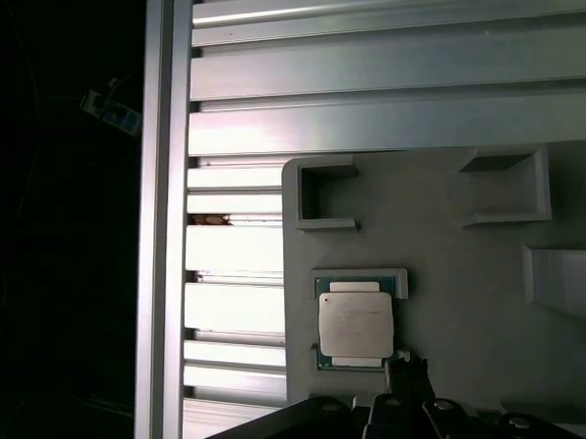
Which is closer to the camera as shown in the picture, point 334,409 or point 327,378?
point 334,409

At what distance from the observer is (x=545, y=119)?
0.703 feet

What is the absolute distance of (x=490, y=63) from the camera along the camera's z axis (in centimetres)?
22.4

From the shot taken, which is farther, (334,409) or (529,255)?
(529,255)

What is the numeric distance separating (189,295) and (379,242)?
0.432 feet

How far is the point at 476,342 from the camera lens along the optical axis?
20.7cm

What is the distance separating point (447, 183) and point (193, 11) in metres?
0.208

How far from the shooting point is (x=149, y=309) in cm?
26.0

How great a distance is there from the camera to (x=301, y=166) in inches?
8.17

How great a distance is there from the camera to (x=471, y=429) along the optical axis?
0.300ft

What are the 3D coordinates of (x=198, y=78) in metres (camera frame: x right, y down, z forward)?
(-0.065, -0.098, 0.269)

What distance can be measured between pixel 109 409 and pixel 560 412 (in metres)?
1.341

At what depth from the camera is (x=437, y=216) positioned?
8.60 inches

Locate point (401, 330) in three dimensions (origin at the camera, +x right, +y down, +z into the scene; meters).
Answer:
(0.061, 0.062, 0.217)

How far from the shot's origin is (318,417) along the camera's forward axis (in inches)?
3.79

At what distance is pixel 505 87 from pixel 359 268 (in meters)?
0.133

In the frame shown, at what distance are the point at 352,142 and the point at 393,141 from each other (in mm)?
25

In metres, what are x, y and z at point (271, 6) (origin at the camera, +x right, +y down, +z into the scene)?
(-0.015, -0.144, 0.262)

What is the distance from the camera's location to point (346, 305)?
0.704 feet

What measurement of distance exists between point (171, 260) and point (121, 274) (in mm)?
1083

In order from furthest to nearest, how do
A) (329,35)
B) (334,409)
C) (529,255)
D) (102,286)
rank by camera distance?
(102,286) > (329,35) > (529,255) > (334,409)

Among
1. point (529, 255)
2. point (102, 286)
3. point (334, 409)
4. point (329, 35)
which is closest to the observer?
point (334, 409)

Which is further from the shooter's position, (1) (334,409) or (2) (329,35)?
(2) (329,35)
